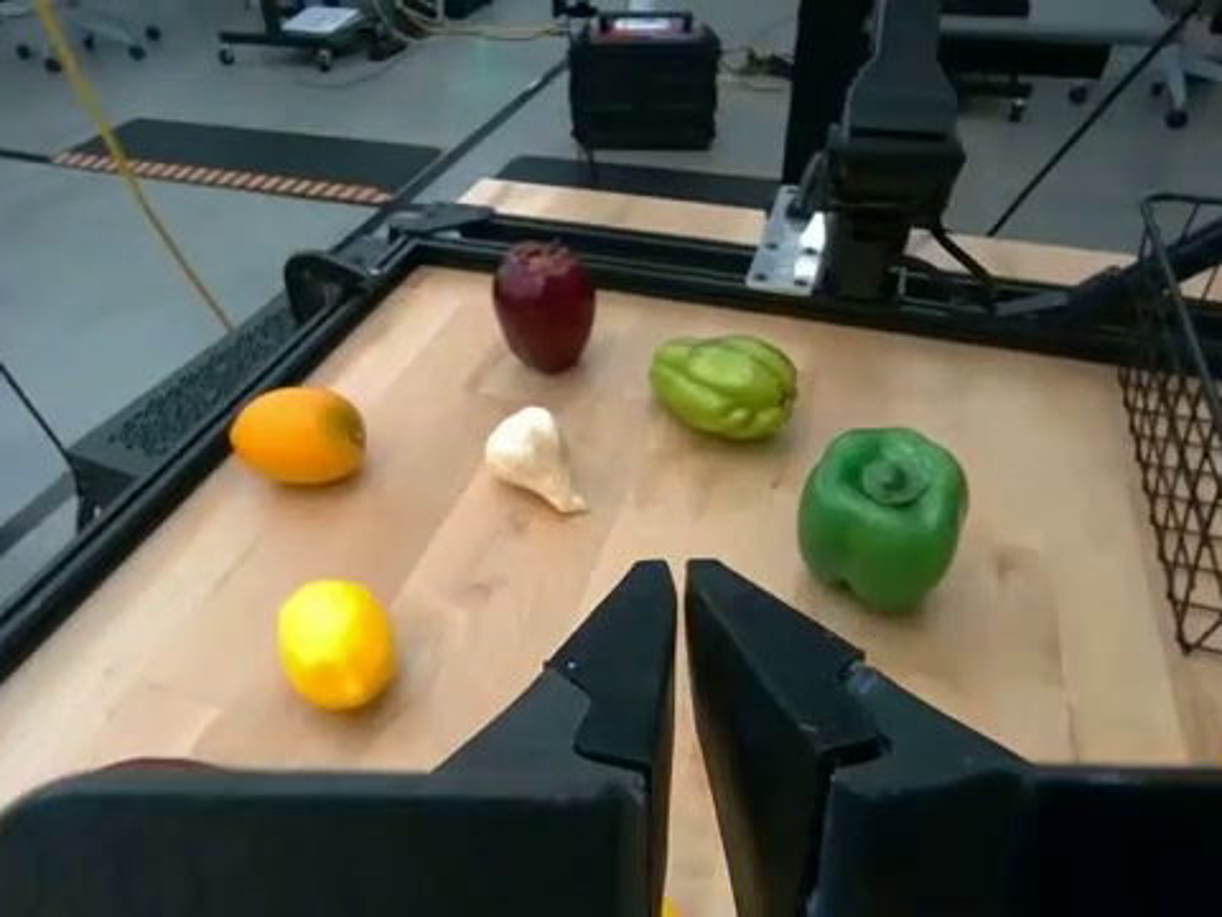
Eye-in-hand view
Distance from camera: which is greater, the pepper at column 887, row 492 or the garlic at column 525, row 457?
The garlic
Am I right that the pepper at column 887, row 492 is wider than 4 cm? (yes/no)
Yes
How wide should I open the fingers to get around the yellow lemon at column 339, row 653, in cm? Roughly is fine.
5 cm
